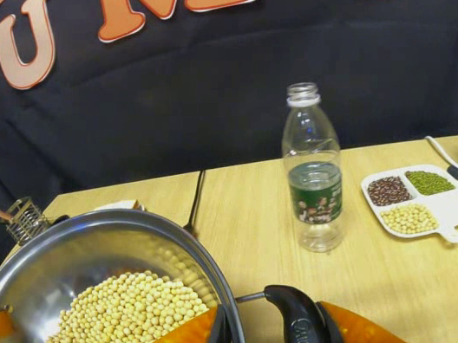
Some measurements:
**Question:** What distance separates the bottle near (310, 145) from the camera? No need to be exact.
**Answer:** 10 inches

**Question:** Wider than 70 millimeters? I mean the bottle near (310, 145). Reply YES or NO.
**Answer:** NO

